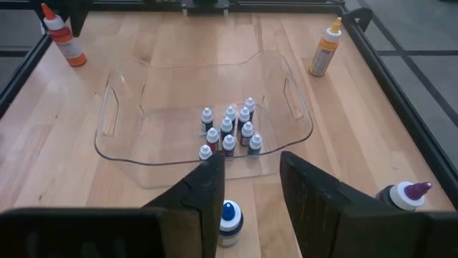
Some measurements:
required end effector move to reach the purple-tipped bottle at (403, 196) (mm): 180 right, 101 down, 116 forward
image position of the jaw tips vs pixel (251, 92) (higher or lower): lower
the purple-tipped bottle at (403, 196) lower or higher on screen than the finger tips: lower
